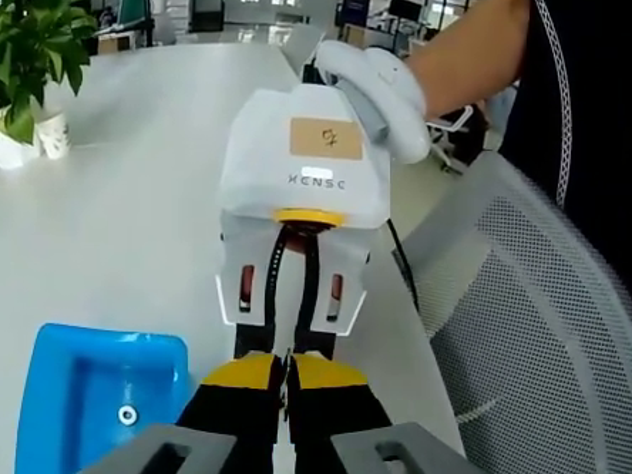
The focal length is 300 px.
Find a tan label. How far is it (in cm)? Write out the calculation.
Position in the image: (325, 138)
Opposite edges: (291, 136), (361, 140)
Apparent size = sqrt((361 - 291)^2 + (140 - 136)^2) = 70 px
Actual size: about 2.5 cm
Depth = focal length * actual size / apparent size = 300 * 2.5 / 70 = 10.7 cm
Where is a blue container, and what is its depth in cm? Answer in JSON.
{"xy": [94, 380], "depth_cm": 18.4}
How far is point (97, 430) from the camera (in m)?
0.15
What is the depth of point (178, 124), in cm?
54.1
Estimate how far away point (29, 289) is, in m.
0.23
